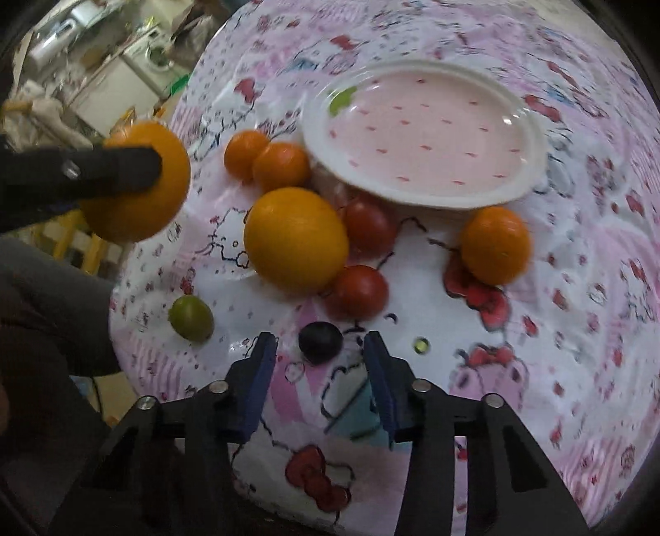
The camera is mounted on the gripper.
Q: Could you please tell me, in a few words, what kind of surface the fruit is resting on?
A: A table with a cartoon-patterned cover
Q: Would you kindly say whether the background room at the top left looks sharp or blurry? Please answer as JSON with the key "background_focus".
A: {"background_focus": "blurry"}
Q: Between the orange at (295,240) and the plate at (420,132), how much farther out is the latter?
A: Approximately 5.3 cm
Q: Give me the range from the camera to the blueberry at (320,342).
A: Approximately 13.2 cm
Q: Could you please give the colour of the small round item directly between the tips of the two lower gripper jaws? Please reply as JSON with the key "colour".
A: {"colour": "black"}
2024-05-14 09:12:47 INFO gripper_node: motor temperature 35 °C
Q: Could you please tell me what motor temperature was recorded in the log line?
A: The recorded motor temperature was 35 °C.
